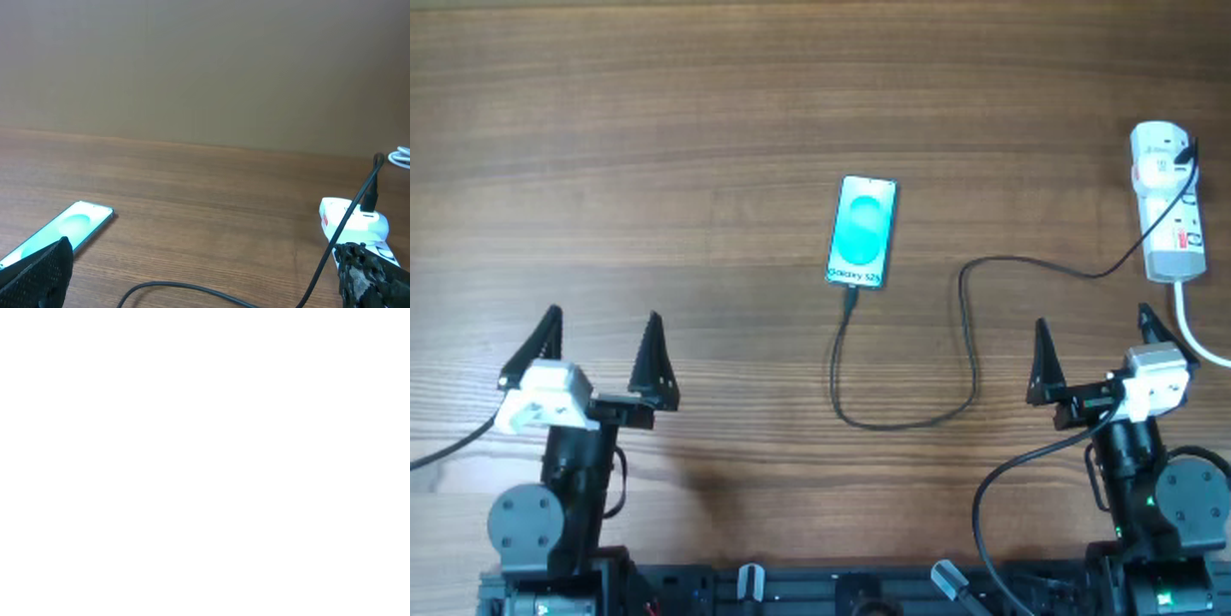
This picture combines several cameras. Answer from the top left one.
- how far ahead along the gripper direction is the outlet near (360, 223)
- 18.6 centimetres.
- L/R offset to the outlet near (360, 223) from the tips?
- Right: 17.8 centimetres.
